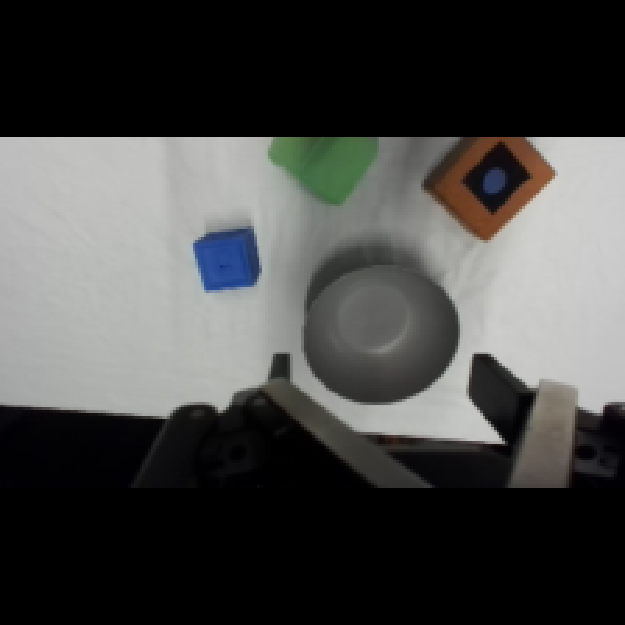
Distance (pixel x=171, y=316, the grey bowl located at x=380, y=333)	27.6 cm
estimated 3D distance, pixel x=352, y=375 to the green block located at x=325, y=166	25.4 cm
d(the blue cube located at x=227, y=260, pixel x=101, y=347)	24.2 cm
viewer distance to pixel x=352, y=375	44.2 cm
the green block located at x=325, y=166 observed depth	33.6 cm
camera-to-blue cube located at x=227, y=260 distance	36.6 cm
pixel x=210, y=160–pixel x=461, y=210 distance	27.7 cm
